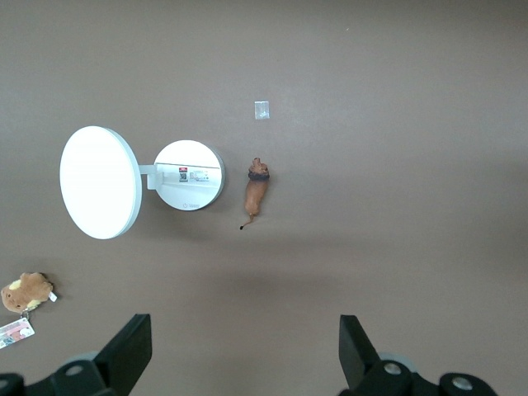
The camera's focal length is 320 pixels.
Prompt: my fingertips and the lion statue near (256, 190), less than 50cm apart?
Response: Yes.

